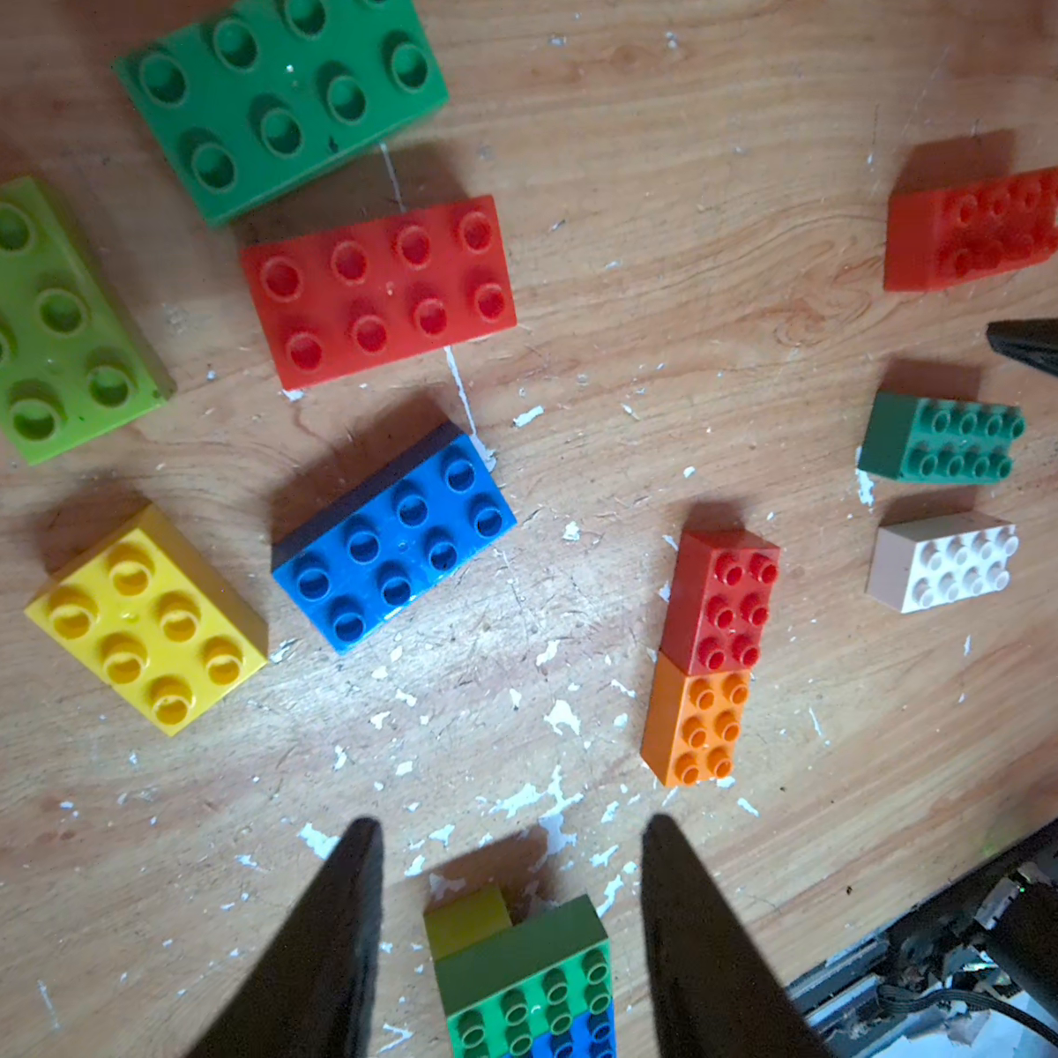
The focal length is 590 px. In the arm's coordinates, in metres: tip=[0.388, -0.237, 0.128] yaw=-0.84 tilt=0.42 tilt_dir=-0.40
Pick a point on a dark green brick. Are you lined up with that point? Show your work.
Dark green brick: at (284, 100)
Going straight down, the gripper lands at: (400, 617)
Offset right in the image ≈ -0.019 m
Offset up in the image ≈ 0.119 m
Image right, in the arm's axes = (cos(yaw), sin(yaw)) = (cos(-0.84), sin(-0.84)) = (0.667, -0.745)
Image up, in the arm's axes = (-sin(yaw), cos(yaw)) = (0.745, 0.667)
Move = offset right · image right + offset up · image up = -0.019 · (0.667, -0.745) + 0.119 · (0.745, 0.667) = (0.076, 0.094) m
Target = tip + move = (0.388, -0.237) + (0.076, 0.094) = (0.464, -0.143) m
Distance to move = √(0.076² + 0.094²) = 0.121 m
Lined up (within 0.02 m)? 0.121 ≥ 0.02, so no
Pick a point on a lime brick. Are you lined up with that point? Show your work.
Lime brick: at (18, 315)
Going straight down, the gripper lands at: (400, 617)
Offset right in the image ≈ -0.076 m
Offset up in the image ≈ 0.077 m
Image right, in the arm's axes = (cos(yaw), sin(yaw)) = (cos(-0.84), sin(-0.84)) = (0.667, -0.745)
Image up, in the arm's axes = (-sin(yaw), cos(yaw)) = (0.745, 0.667)
Move = offset right · image right + offset up · image up = -0.076 · (0.667, -0.745) + 0.077 · (0.745, 0.667) = (0.007, 0.108) m
Target = tip + move = (0.388, -0.237) + (0.007, 0.108) = (0.395, -0.129) m
Distance to move = √(0.007² + 0.108²) = 0.108 m
Lined up (within 0.02 m)? 0.108 ≥ 0.02, so no
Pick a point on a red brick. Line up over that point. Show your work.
Red brick: at (379, 286)
Going straight down, the gripper lands at: (400, 617)
Offset right in the image ≈ 0.000 m
Offset up in the image ≈ 0.084 m
Image right, in the arm's axes = (cos(yaw), sin(yaw)) = (cos(-0.84), sin(-0.84)) = (0.667, -0.745)
Image up, in the arm's axes = (-sin(yaw), cos(yaw)) = (0.745, 0.667)
Move = offset right · image right + offset up · image up = 0.000 · (0.667, -0.745) + 0.084 · (0.745, 0.667) = (0.063, 0.056) m
Target = tip + move = (0.388, -0.237) + (0.063, 0.056) = (0.451, -0.181) m
Distance to move = √(0.063² + 0.056²) = 0.084 m
Lined up before the move (within 0.02 m)? 0.084 ≥ 0.02, so no
